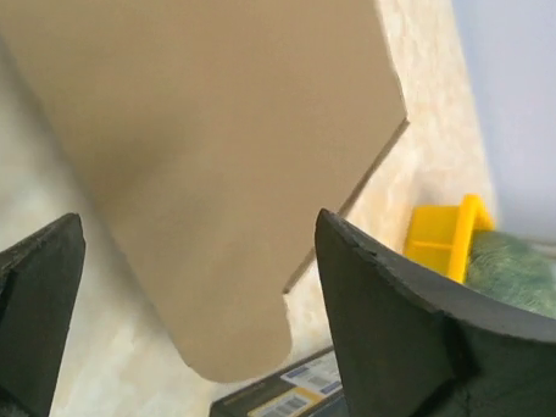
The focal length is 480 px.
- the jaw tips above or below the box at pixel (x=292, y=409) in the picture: Above
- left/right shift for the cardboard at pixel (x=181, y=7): Left: 0.9 centimeters
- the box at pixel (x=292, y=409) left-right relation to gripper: Right
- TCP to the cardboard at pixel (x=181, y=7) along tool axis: 9.4 centimeters
